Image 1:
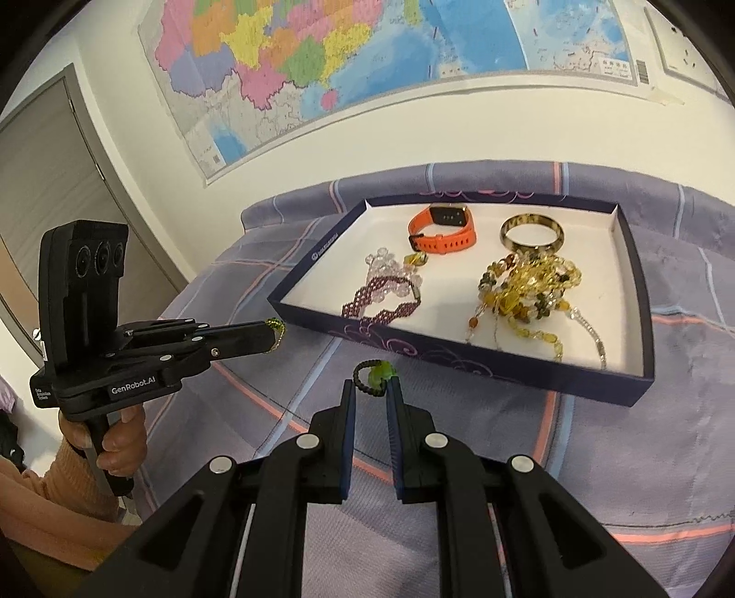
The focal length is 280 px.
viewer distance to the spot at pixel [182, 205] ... 80.7 cm.
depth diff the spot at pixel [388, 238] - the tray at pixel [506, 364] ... 16.4 cm.
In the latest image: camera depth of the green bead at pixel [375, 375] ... 13.2 cm.
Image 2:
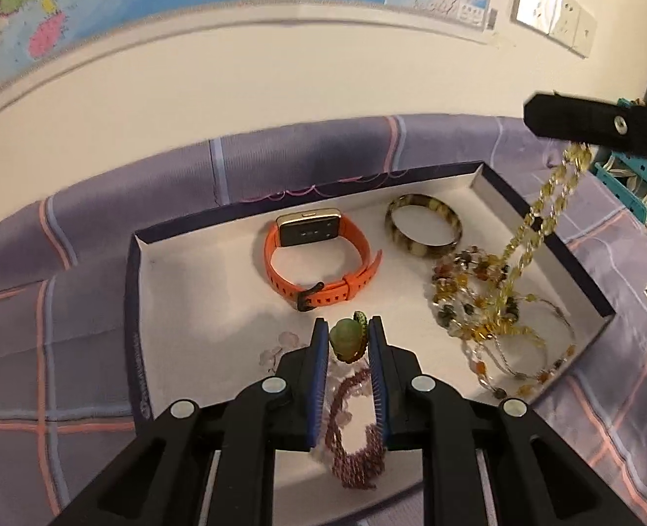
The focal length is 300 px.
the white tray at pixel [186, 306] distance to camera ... 17.0 cm.
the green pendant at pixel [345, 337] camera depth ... 11.8 cm.
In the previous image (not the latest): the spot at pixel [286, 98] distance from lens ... 34.3 cm.
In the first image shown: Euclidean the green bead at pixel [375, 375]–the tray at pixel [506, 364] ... 7.0 cm.
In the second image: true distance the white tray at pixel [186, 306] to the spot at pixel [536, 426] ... 18.0 cm.
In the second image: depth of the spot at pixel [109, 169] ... 20.1 cm.
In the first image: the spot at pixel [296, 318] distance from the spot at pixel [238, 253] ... 30.1 cm.
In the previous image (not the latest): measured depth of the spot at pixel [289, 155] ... 44.0 cm.
